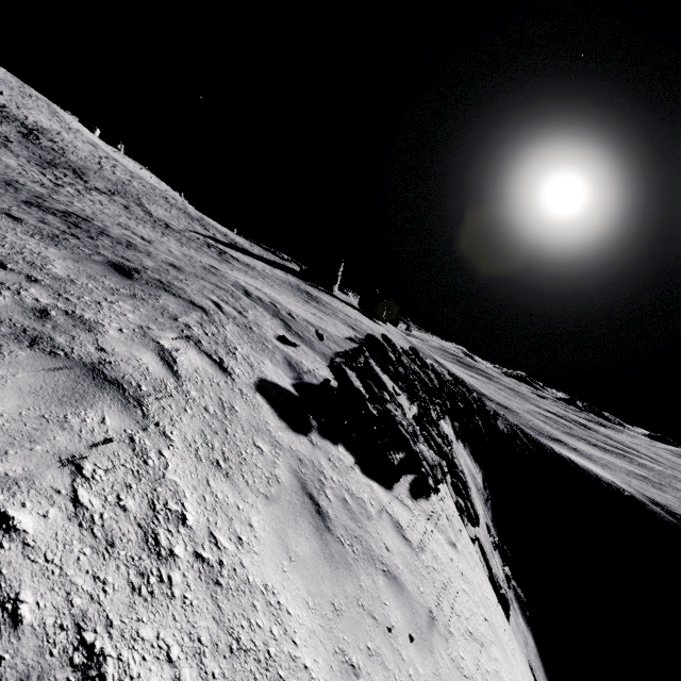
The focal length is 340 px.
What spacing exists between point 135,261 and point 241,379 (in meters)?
5.29

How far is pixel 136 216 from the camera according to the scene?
2338 cm

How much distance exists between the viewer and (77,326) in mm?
3598

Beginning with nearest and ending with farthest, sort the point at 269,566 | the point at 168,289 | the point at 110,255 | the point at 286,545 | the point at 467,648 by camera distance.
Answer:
the point at 269,566 < the point at 286,545 < the point at 467,648 < the point at 168,289 < the point at 110,255

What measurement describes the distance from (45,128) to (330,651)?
57078 millimetres

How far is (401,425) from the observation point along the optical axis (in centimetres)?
831

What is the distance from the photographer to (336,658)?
2.85 meters

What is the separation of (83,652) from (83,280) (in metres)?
5.05

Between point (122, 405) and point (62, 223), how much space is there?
342 inches

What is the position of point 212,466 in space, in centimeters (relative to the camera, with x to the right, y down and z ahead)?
(-124, 122, 329)

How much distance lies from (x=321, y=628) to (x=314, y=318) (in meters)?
14.5

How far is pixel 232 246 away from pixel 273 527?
45748mm

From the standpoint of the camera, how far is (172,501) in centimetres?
255

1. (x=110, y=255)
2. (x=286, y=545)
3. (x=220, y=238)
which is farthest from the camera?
(x=220, y=238)

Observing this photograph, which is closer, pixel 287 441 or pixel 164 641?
pixel 164 641

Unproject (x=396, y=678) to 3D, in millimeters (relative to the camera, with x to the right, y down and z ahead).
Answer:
(524, 3166, 3191)

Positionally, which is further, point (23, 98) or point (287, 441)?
point (23, 98)

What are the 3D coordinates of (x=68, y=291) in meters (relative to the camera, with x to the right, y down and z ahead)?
(-3.49, -0.63, 4.37)

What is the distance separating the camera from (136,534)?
6.93 ft

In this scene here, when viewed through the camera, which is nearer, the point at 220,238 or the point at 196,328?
the point at 196,328

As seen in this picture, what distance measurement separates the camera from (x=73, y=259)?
597 centimetres

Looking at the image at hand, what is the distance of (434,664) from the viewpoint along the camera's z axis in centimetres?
373

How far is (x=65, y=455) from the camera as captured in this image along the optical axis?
2.08 meters
